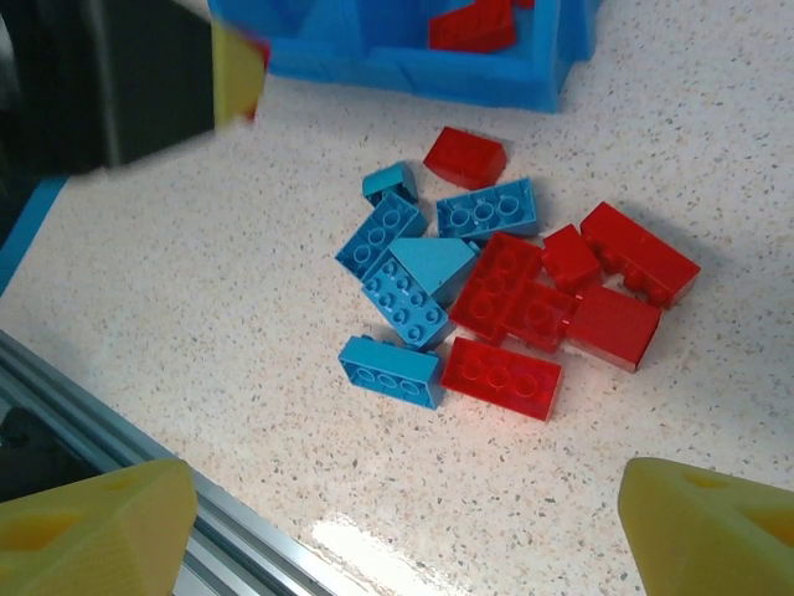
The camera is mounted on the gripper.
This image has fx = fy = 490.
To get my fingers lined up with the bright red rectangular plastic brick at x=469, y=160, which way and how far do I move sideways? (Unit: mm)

46 millimeters to the right

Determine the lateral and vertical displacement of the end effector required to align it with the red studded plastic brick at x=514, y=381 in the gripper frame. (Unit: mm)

63 millimeters to the right, 89 millimeters down

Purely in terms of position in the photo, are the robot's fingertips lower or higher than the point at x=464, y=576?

higher

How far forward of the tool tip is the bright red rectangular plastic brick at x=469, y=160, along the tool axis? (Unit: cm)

around 27.2 centimeters

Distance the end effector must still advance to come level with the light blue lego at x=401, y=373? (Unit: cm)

around 17.3 centimeters

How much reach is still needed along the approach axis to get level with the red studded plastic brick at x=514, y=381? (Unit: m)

around 0.158 meters

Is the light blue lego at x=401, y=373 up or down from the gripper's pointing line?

down

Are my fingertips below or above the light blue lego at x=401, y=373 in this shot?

below

